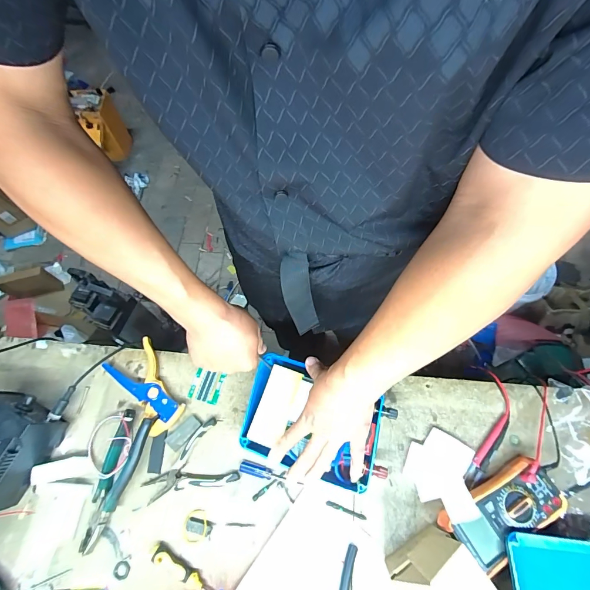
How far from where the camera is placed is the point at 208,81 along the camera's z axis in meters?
0.187

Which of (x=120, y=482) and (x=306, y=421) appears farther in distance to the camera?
(x=120, y=482)

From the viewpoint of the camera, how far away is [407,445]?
0.528m

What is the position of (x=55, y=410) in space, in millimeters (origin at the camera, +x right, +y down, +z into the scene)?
(-395, 191, 544)

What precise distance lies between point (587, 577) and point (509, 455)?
0.509 ft

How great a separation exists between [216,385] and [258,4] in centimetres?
53.5

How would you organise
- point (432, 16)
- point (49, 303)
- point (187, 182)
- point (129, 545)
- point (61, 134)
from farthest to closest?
point (187, 182) → point (49, 303) → point (129, 545) → point (61, 134) → point (432, 16)

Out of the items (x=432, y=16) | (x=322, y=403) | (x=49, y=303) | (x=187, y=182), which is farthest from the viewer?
(x=187, y=182)

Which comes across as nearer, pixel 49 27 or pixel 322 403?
pixel 49 27

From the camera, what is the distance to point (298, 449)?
0.476 meters

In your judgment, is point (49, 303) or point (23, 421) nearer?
point (23, 421)

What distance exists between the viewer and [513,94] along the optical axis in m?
0.167

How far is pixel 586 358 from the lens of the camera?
3.826 feet

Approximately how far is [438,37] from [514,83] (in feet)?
0.168

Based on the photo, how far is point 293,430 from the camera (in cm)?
45.3

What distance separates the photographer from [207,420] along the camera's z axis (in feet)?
1.824

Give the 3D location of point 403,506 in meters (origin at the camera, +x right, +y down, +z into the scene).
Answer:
(0.168, 0.329, 0.494)

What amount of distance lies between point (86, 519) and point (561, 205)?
0.704 m

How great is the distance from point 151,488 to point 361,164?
22.36 inches

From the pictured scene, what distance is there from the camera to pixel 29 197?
26.6 centimetres

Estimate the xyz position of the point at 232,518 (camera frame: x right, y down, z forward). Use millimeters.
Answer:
(-97, 349, 502)

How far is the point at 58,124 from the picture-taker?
0.265 metres

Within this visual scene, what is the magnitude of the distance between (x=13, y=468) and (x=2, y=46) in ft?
1.835
